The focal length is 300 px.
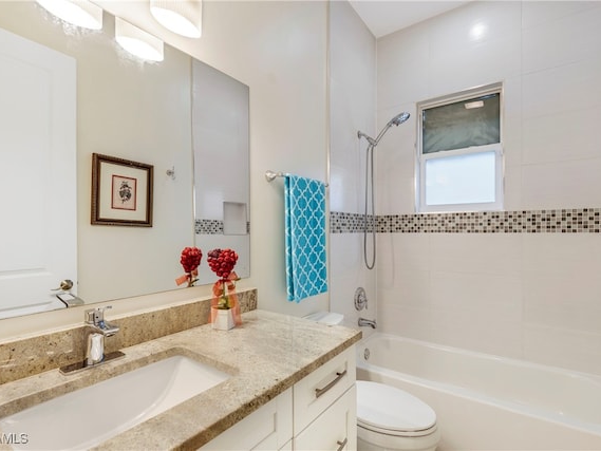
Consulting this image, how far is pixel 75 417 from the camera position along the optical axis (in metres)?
0.67

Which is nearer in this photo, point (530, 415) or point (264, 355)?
point (264, 355)

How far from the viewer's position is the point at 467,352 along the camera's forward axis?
2.18 meters

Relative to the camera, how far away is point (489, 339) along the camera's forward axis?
6.99ft

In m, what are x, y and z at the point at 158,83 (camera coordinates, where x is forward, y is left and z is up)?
(1.04, 0.49, 0.49)

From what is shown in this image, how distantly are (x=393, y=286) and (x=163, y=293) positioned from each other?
6.36 feet

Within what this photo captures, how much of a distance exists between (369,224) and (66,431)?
217 cm

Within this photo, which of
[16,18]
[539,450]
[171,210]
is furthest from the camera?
[539,450]

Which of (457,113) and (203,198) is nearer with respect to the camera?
(203,198)

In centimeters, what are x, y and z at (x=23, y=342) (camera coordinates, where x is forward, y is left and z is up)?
(69, 64, -27)

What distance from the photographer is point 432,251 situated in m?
2.35

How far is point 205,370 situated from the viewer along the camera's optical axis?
0.84 m

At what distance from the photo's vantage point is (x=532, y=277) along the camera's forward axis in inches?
79.1

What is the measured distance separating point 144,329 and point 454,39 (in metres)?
2.70

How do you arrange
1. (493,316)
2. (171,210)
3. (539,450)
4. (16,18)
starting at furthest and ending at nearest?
(493,316)
(539,450)
(171,210)
(16,18)

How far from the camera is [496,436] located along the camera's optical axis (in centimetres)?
151

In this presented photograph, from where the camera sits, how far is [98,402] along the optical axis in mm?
721

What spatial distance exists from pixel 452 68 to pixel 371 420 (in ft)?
7.79

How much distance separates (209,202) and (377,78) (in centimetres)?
206

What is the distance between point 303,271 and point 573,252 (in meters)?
1.68

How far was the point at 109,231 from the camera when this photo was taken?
2.94 ft

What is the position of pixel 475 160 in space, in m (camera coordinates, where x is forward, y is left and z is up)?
(2.27, -1.28, 0.48)

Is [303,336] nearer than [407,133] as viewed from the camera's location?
Yes
